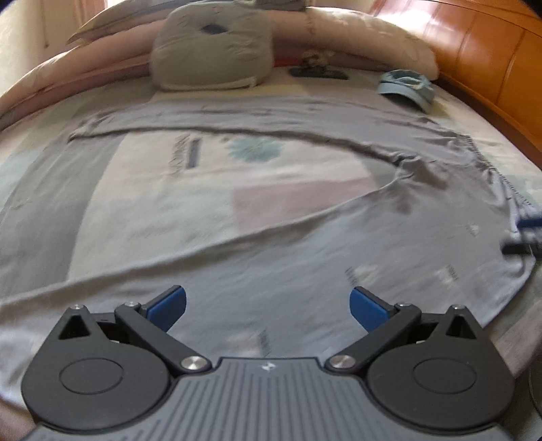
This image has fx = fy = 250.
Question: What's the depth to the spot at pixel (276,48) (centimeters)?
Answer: 61.3

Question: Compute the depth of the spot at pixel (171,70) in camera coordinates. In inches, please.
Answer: 18.2

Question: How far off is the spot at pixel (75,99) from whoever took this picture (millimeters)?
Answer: 549

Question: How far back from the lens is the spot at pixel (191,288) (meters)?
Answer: 0.185

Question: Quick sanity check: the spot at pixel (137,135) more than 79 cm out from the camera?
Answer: No.

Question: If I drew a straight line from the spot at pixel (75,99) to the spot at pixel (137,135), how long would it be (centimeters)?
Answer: 52.3

